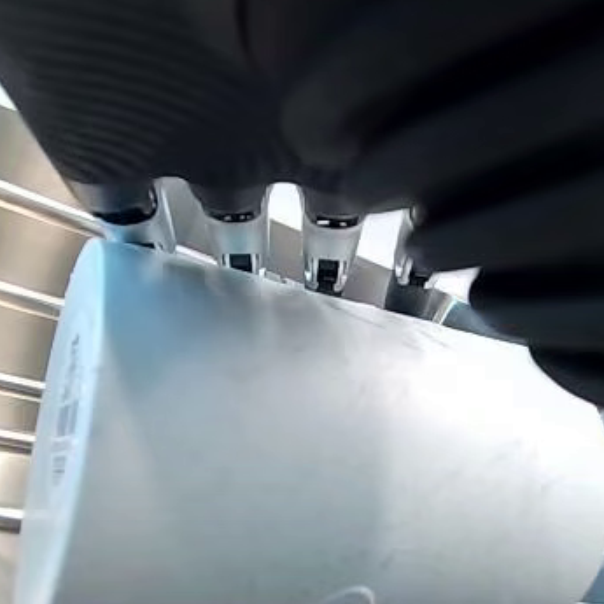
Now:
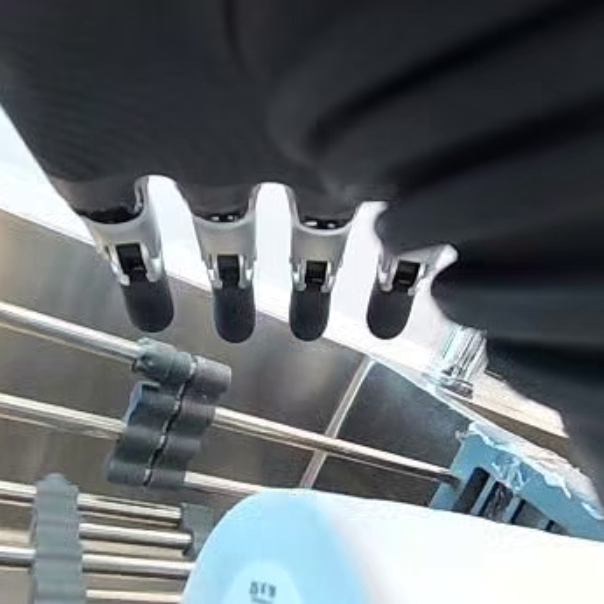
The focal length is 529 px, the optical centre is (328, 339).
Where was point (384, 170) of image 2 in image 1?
on the gripper
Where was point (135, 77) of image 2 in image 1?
on the gripper
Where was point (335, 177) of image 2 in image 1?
on the gripper
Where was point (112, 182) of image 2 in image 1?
on the gripper
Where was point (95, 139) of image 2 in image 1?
on the gripper
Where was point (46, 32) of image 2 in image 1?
on the gripper
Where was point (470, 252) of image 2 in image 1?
on the gripper
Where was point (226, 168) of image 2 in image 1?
on the gripper
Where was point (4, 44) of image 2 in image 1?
on the gripper
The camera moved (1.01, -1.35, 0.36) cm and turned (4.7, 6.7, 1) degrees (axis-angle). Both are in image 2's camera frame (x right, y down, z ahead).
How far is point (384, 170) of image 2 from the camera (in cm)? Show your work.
Same point in image 1: it moves with the camera, so can't triangulate
Estimated depth ≈ 6.7 cm
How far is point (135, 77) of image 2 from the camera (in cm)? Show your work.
Same point in image 1: it moves with the camera, so can't triangulate
Estimated depth ≈ 6.8 cm
